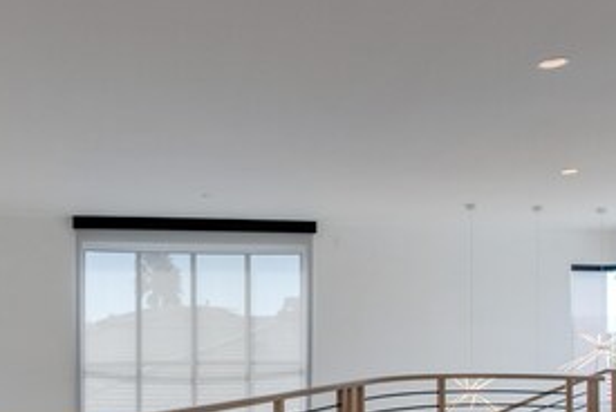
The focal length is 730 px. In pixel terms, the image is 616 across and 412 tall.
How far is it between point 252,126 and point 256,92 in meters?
0.65

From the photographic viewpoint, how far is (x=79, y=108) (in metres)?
4.07

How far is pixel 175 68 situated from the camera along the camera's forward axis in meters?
3.53

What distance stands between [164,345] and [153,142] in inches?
156

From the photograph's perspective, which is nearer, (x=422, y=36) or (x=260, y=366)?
(x=422, y=36)

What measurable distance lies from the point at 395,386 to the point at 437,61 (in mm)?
6273

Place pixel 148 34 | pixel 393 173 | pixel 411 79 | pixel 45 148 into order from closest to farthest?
pixel 148 34
pixel 411 79
pixel 45 148
pixel 393 173

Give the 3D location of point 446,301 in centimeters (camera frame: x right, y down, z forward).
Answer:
(172, 124, 957)

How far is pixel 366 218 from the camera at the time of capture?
28.2ft

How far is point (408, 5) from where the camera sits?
2.99m

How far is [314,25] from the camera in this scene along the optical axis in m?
3.13

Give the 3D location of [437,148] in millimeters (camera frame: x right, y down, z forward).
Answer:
(870, -372, 5373)

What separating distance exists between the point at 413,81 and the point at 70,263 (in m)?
5.13

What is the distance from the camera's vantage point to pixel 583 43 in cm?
348

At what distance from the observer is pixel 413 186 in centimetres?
678

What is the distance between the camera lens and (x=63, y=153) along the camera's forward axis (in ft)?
16.7

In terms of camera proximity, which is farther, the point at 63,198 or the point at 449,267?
the point at 449,267

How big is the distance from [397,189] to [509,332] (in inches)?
152

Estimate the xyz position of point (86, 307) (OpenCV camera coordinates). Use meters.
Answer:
(-2.49, 1.13, 7.92)

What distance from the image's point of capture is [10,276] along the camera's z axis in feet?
25.1

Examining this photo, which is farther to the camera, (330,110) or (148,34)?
(330,110)

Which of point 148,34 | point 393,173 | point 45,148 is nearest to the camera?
point 148,34

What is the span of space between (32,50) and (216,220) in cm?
494
